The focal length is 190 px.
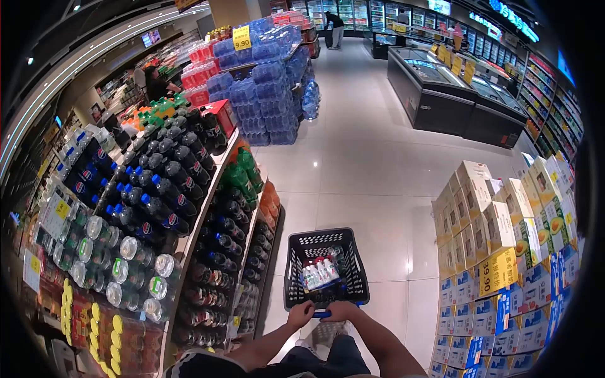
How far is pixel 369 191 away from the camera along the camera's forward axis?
169.5 cm

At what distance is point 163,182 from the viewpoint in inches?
22.42

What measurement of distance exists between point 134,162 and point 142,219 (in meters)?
0.28

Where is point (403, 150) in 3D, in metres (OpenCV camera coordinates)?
(1.232, -0.415, 1.913)

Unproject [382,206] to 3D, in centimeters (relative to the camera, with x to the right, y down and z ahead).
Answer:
(79.1, 17.2, 159.7)

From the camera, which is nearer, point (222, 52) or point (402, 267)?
point (402, 267)

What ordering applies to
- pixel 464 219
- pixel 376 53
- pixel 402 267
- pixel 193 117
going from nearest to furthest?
pixel 193 117 → pixel 464 219 → pixel 402 267 → pixel 376 53

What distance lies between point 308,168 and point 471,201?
1511 mm

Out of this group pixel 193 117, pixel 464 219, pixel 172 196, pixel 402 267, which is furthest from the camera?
pixel 402 267

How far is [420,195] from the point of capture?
1.55 metres

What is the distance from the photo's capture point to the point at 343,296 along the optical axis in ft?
3.40

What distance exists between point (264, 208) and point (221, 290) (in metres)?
0.65

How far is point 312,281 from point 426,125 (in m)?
2.24

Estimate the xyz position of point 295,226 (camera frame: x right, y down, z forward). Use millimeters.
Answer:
(11, 319, 1583)

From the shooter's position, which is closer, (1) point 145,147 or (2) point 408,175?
(1) point 145,147

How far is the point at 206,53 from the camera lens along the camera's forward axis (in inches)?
67.31

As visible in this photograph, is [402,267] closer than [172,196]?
No

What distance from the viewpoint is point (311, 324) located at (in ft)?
3.60

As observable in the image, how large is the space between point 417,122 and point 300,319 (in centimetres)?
246.6

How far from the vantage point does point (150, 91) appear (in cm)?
173.5

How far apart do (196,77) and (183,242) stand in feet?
6.60

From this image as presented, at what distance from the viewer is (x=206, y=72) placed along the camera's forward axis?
5.766 feet

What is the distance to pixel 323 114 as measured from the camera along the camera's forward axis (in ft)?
8.12
